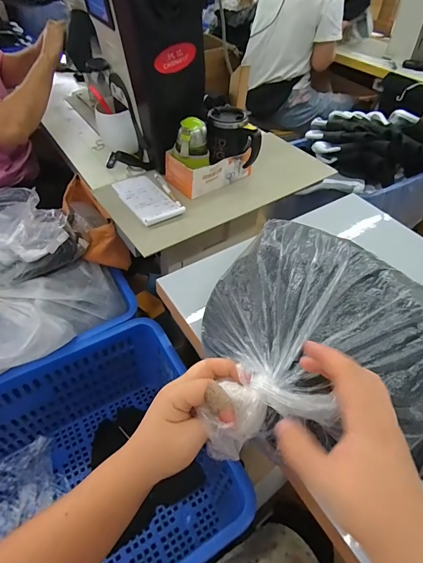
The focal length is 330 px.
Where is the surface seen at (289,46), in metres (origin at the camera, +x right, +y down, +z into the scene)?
(0.334, -1.013, 1.395)

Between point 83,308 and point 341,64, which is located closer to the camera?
point 83,308

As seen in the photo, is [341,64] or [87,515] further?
[341,64]

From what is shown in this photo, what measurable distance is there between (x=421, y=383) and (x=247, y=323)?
0.173 metres

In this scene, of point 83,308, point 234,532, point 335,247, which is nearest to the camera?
point 335,247

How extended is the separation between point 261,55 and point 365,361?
5.196 ft

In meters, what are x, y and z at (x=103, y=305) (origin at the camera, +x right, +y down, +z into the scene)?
(-0.234, 0.050, 0.717)

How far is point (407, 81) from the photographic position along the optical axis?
138.3 centimetres

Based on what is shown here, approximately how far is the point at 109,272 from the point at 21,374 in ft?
0.939

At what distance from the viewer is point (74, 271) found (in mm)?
753

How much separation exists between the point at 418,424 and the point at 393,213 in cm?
108.0

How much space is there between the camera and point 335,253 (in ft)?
1.361

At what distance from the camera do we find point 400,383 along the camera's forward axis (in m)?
0.320

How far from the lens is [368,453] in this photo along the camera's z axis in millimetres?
230

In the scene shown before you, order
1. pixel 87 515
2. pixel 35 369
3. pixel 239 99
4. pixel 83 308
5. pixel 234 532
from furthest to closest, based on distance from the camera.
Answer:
pixel 239 99
pixel 83 308
pixel 35 369
pixel 234 532
pixel 87 515

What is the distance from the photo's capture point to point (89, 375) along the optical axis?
0.738 metres

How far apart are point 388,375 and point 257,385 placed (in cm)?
12.4

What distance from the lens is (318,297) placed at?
0.370 m

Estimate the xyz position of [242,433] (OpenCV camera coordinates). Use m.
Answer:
(0.026, 0.133, 0.300)

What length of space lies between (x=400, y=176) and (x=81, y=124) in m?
1.194

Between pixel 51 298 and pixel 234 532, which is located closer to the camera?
pixel 234 532

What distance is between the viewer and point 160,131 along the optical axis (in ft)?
2.301

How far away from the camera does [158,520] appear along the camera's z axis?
0.724 m
